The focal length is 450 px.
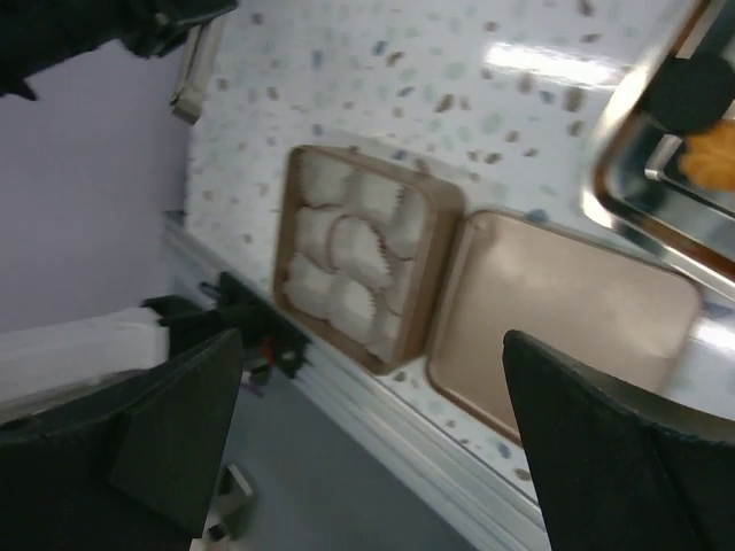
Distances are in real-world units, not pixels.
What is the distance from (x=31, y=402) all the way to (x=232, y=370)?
41.5cm

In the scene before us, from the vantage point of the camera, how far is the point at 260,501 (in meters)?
0.723

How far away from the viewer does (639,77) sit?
0.947 feet

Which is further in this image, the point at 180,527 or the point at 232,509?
the point at 232,509

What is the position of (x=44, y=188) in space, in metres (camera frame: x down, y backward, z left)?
(-0.133, -0.631, 0.470)

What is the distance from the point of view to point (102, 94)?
62.9 centimetres

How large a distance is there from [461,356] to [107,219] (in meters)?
0.607

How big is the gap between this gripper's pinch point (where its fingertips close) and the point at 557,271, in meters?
0.249

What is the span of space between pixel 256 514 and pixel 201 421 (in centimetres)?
73.1

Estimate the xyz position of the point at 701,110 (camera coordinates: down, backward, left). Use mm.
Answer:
(-102, -265, -192)

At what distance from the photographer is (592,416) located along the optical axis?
3.47 inches

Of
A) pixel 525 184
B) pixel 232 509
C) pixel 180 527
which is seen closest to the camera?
pixel 180 527

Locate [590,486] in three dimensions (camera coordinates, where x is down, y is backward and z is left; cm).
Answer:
(4.0, -8.8, -4.2)

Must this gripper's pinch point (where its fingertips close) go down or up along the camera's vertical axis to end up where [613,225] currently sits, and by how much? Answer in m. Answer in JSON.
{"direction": "up", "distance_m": 0.058}

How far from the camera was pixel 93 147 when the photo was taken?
651 millimetres

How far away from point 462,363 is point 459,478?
0.399ft

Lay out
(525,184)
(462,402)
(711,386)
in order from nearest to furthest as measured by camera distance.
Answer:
(711,386) → (525,184) → (462,402)

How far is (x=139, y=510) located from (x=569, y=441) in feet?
0.289

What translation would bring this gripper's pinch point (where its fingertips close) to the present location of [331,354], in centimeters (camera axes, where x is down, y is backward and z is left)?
(6.9, -40.0, 5.4)

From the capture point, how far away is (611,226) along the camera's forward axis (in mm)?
317

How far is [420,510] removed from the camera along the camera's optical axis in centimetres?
49.0

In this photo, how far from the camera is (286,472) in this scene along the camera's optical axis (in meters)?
0.656

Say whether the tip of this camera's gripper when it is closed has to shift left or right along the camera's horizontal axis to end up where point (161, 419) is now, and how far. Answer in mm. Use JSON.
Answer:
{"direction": "left", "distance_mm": 43}

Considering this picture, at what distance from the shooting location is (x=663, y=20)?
0.282m

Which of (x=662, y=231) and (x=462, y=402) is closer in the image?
(x=662, y=231)

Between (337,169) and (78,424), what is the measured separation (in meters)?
0.408

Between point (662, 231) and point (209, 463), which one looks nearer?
point (209, 463)
